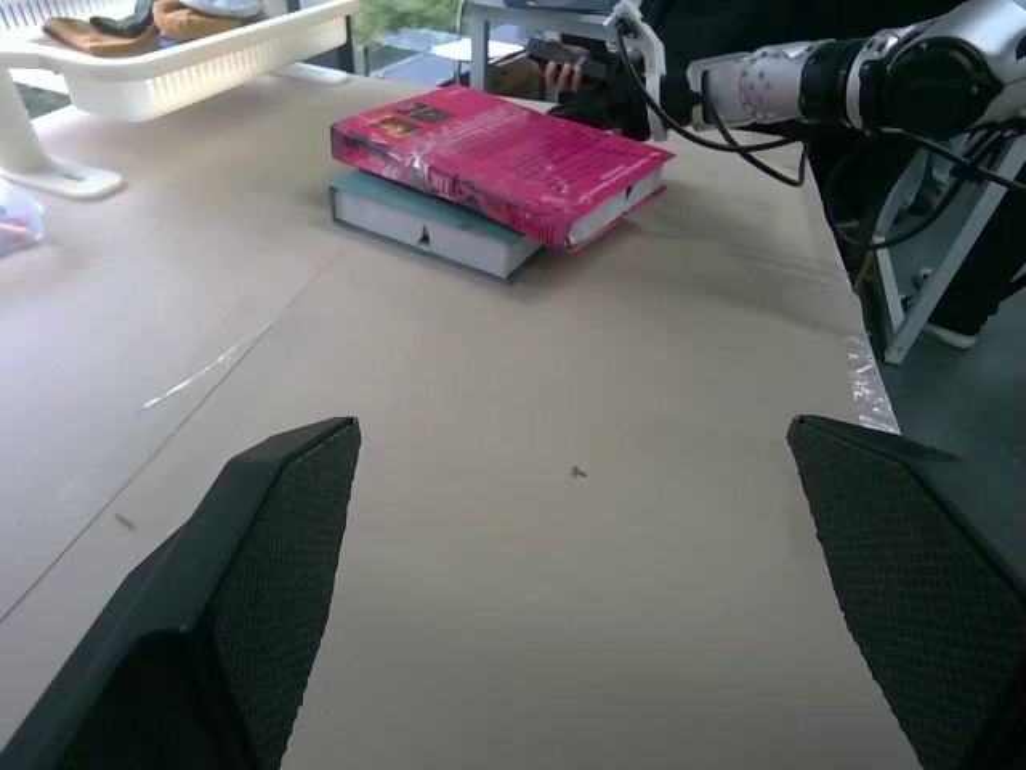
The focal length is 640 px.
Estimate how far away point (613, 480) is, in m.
0.30
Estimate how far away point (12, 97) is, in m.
0.46
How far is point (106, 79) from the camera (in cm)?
41.7
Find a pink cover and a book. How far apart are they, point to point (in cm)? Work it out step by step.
Pink cover: pixel (478, 151), depth ≈ 45.6 cm
Book: pixel (414, 220), depth ≈ 43.9 cm
Offset in the image plane ≈ 7.0 cm
Depth offset = 45.6 − 43.9 = 1.7 cm
Distance = √(offset in the image plane² + depth offset²) = √(7.0² + 1.7²) = 7.2 cm
